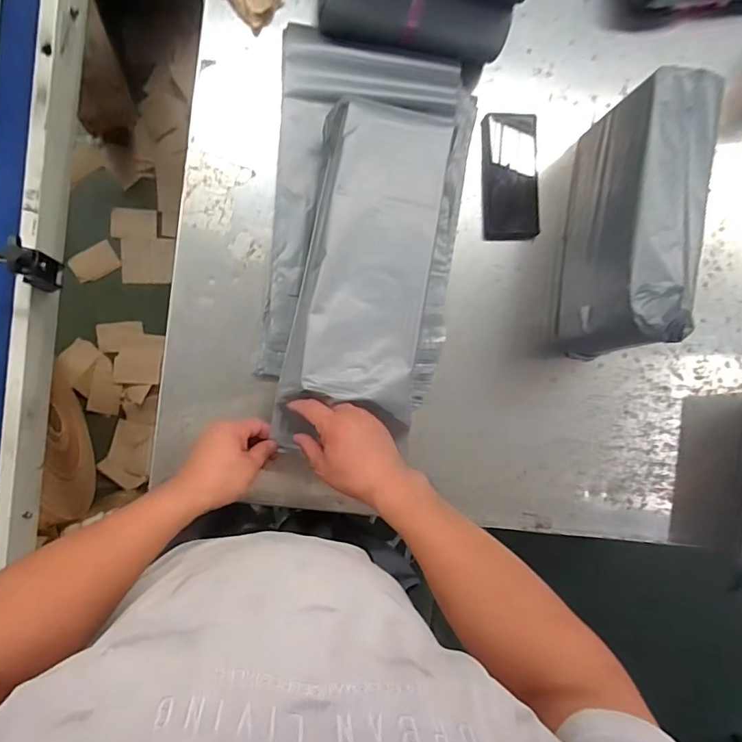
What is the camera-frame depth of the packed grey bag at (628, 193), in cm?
61.8
